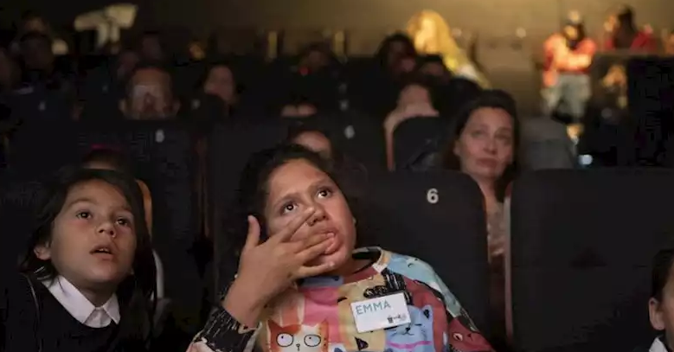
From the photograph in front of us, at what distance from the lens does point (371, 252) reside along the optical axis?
6.57ft

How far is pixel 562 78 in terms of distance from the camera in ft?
24.7

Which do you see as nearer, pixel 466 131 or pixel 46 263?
pixel 46 263

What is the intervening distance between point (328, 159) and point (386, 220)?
0.16 meters

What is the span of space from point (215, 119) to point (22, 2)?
161 inches

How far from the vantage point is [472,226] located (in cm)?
214

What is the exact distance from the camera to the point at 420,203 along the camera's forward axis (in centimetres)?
215

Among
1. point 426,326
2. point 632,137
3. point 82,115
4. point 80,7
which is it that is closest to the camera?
point 426,326

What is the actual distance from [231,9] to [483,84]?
6.27ft

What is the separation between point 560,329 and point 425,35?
20.7 ft

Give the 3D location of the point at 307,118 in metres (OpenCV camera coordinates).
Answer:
(-0.08, -0.15, 3.13)

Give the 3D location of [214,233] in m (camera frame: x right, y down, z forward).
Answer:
(-0.24, 0.11, 2.28)

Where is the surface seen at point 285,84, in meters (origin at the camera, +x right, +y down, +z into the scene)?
(-0.22, -0.40, 5.10)

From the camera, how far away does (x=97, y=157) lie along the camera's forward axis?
2760mm

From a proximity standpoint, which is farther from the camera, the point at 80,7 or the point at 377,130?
the point at 80,7

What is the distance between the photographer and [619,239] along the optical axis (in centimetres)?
216

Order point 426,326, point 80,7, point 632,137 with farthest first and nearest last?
1. point 80,7
2. point 632,137
3. point 426,326

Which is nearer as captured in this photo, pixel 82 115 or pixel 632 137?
pixel 82 115

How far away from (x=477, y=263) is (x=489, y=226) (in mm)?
591

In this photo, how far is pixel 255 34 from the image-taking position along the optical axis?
327 inches

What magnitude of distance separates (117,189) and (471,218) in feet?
2.10

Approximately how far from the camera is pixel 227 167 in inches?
109

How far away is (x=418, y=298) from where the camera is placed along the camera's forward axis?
1955 mm
